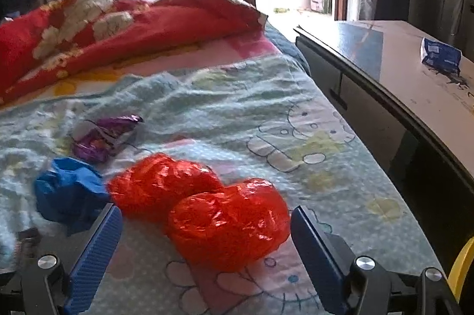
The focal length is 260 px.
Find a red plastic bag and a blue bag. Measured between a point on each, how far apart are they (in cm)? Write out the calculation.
Red plastic bag: at (226, 224), depth ≈ 14.3 cm
Blue bag: at (67, 190), depth ≈ 18.7 cm
Offset across the image ≈ 12.2 cm
Depth offset = 18.7 - 14.3 = 4.4 cm
Straight-line distance = √(offset across the image² + depth offset²) = √(12.2² + 4.4²) = 13.0 cm
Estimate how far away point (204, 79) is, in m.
0.331
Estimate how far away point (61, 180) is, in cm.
18.7
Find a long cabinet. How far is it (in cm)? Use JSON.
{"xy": [424, 100], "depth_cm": 48.4}
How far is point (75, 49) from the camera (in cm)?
50.0
